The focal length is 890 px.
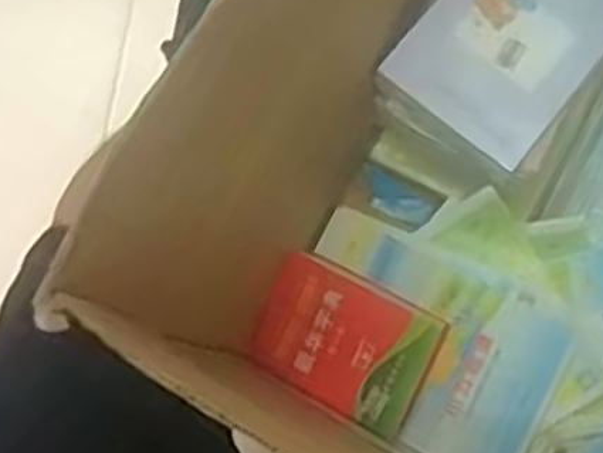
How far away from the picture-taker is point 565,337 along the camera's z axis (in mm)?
688

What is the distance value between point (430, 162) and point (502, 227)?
83 millimetres

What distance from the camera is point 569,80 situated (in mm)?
642

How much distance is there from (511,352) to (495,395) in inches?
1.41

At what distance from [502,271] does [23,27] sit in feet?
2.256

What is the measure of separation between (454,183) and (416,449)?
0.712 ft

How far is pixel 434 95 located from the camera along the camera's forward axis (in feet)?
2.094

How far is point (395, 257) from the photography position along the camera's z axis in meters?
0.724

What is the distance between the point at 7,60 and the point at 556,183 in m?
0.679

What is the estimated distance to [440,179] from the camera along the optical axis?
28.97 inches

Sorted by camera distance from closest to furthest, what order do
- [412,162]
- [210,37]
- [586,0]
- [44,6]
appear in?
[210,37] < [586,0] < [412,162] < [44,6]

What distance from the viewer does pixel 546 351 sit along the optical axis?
69.1 centimetres

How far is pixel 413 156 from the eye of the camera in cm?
73.5

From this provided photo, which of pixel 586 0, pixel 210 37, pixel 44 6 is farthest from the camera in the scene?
pixel 44 6

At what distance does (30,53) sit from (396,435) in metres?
0.681

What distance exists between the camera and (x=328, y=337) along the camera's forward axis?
0.699 m

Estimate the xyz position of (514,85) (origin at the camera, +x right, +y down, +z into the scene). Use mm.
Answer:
(158, -104, 643)

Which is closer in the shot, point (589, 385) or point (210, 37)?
point (210, 37)

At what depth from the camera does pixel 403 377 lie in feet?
2.228

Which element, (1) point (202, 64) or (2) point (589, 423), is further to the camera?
(2) point (589, 423)

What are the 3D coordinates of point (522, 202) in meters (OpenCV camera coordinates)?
(0.179, -0.019, 0.700)

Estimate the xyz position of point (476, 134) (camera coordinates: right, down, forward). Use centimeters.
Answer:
(12.7, -6.7, 63.3)

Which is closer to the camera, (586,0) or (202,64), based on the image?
(202,64)
